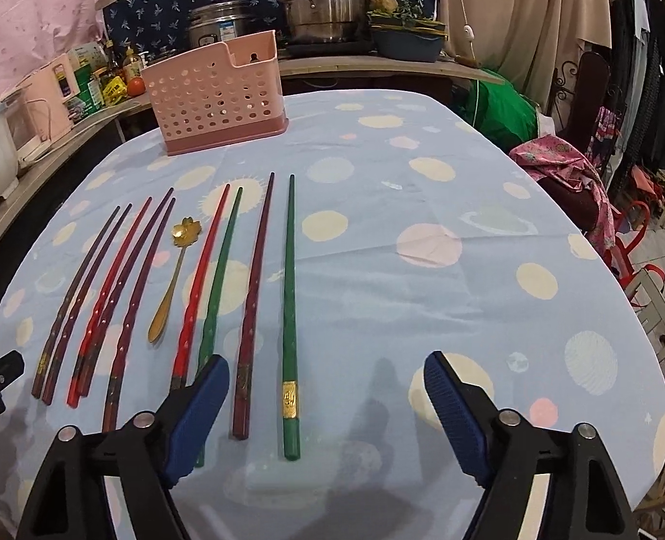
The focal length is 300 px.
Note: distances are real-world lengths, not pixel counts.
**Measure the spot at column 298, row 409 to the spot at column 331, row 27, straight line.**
0.996 m

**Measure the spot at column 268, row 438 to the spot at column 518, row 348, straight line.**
0.148 m

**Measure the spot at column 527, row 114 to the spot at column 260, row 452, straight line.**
1.204 m

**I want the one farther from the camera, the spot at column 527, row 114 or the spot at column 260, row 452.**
The spot at column 527, row 114

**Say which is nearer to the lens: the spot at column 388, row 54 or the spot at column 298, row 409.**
The spot at column 298, row 409

